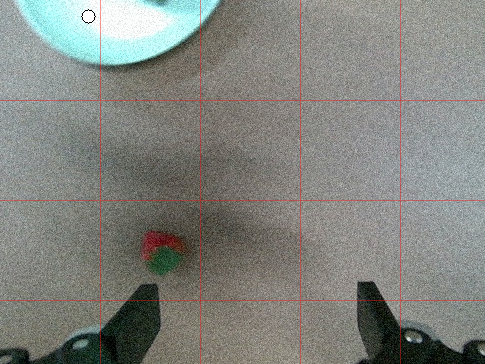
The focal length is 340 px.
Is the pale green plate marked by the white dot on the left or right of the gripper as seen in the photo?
Left.
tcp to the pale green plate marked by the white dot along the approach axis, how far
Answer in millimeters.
Approximately 148 millimetres.
